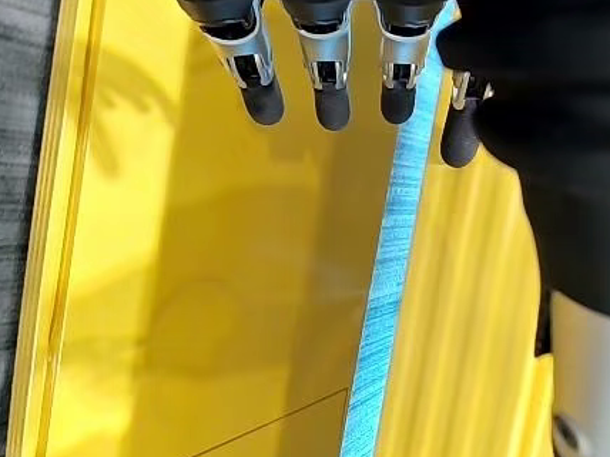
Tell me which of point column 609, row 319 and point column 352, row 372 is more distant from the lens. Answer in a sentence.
Point column 352, row 372 is the farther one.
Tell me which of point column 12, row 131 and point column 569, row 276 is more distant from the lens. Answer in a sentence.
Point column 12, row 131 is the farther one.
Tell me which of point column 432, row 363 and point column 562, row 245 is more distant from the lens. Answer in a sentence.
Point column 432, row 363 is the farther one.
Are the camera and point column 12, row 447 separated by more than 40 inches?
no
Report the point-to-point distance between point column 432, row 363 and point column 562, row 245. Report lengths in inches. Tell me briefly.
25.9 inches or so.
